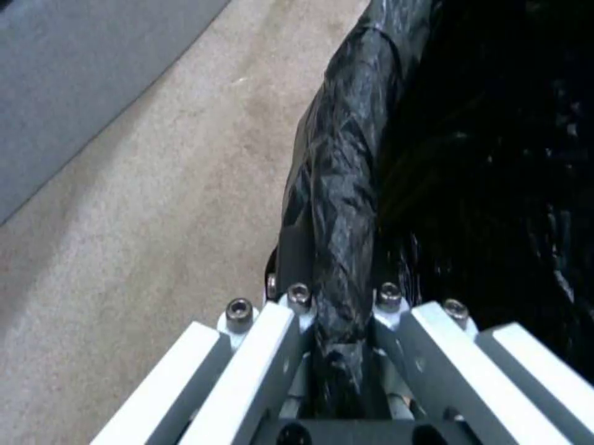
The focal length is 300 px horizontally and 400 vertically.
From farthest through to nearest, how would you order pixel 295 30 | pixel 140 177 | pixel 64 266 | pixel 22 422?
1. pixel 295 30
2. pixel 140 177
3. pixel 64 266
4. pixel 22 422

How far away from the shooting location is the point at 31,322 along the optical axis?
378mm

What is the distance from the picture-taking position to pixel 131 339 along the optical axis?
382 millimetres

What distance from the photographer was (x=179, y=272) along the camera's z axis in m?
0.42

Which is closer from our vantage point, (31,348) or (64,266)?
(31,348)

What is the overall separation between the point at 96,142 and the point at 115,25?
0.471ft

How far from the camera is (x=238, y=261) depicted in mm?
437

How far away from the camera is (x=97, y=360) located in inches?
14.50

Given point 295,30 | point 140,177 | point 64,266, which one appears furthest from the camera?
point 295,30

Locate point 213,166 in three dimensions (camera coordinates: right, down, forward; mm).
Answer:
(-136, -70, 497)

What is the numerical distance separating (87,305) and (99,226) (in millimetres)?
90

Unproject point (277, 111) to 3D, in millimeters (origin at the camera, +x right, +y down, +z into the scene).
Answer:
(-36, -155, 560)

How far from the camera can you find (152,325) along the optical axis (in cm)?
39.1

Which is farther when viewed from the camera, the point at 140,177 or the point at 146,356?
the point at 140,177

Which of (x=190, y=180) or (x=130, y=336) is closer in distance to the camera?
(x=130, y=336)

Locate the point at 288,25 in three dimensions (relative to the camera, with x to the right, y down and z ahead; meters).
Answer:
(-0.018, -0.330, 0.667)

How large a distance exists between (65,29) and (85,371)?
1.066ft

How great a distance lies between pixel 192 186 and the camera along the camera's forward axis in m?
0.48

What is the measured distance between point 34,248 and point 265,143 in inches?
13.91

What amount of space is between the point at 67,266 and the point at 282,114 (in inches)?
14.86

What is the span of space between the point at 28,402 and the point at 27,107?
26.8cm

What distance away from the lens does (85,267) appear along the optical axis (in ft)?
1.35

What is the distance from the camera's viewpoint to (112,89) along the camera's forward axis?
1.579ft
